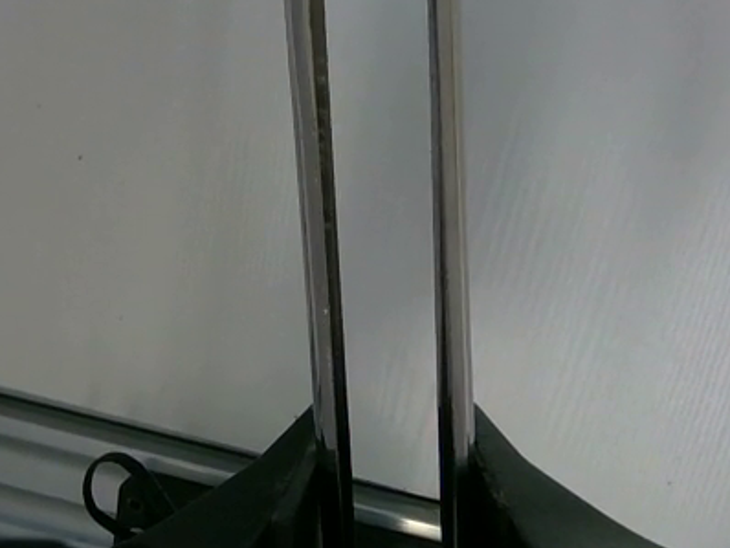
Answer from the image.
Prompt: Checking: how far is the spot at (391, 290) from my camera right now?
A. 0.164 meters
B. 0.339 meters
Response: B

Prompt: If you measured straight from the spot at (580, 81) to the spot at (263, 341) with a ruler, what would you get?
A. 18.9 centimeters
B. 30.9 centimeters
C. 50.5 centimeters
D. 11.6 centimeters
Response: A

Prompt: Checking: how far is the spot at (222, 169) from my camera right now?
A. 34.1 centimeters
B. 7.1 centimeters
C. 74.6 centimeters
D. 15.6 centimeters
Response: A

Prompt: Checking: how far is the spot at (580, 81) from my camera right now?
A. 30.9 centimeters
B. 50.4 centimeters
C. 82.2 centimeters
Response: A

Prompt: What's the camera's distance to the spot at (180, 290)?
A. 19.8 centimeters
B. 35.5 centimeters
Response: B

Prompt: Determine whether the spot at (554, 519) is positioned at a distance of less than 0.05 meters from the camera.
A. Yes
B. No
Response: B

